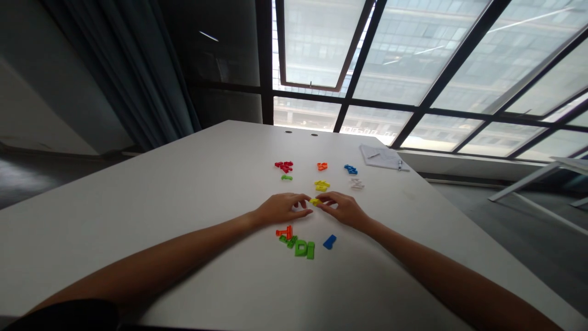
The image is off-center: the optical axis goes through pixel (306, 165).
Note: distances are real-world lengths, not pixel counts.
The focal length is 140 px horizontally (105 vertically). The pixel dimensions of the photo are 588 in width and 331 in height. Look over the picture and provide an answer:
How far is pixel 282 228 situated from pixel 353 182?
13.60 inches

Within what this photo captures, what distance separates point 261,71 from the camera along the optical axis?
52.41 inches

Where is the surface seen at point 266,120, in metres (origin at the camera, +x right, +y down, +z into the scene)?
(-0.469, -0.703, 1.696)

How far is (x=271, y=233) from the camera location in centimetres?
33.6

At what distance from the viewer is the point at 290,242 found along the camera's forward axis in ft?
1.055

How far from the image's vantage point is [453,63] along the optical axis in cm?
119.8

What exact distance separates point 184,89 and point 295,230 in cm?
191.0

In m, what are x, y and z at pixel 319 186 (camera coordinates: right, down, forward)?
(0.048, 0.100, 0.502)

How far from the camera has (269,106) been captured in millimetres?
1524

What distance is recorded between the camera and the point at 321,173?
24.66 inches

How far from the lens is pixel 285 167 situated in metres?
0.599

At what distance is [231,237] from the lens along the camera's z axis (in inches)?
11.67

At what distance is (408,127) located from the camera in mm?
1671

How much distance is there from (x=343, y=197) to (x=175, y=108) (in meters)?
1.952

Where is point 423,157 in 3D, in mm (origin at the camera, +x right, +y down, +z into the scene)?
(1371, -116, 1677)

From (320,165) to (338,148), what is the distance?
0.312 m
